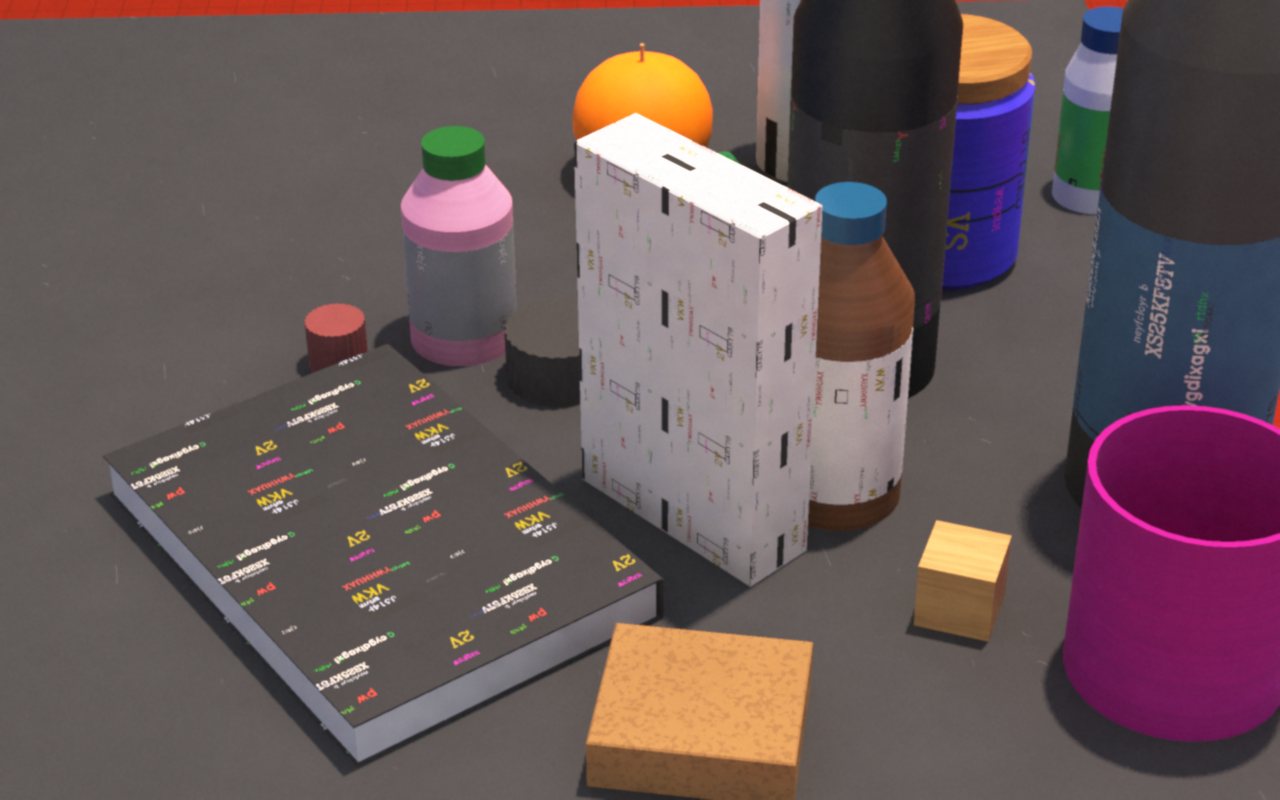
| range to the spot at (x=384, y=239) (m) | 1.249 |
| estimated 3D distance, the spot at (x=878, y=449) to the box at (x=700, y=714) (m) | 0.171 |
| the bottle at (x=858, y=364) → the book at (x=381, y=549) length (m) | 0.219 |
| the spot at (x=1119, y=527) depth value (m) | 0.894 |
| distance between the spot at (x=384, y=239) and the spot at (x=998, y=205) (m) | 0.327 |
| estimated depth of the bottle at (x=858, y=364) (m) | 0.991 |
